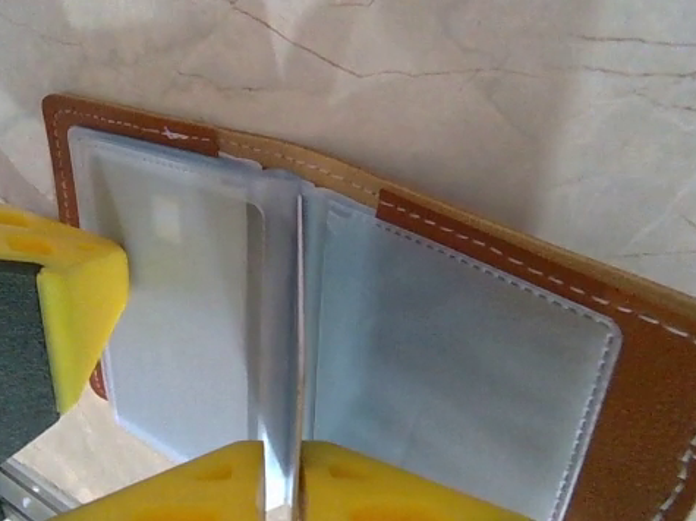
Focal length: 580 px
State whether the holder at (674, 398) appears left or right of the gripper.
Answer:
right
